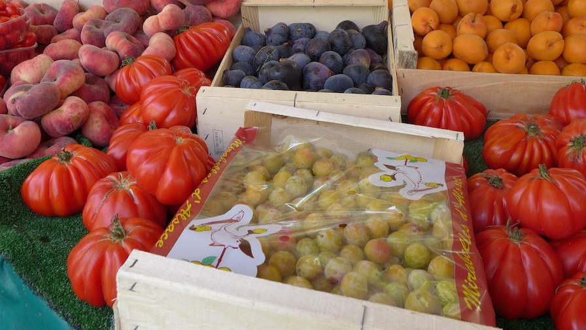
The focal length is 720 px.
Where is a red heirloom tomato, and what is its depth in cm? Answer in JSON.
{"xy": [107, 257], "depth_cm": 77.5}
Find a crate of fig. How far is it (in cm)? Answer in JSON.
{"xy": [302, 65], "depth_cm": 108.7}
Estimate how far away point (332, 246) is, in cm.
72.1
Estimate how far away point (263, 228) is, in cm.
73.6
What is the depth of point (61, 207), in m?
0.91
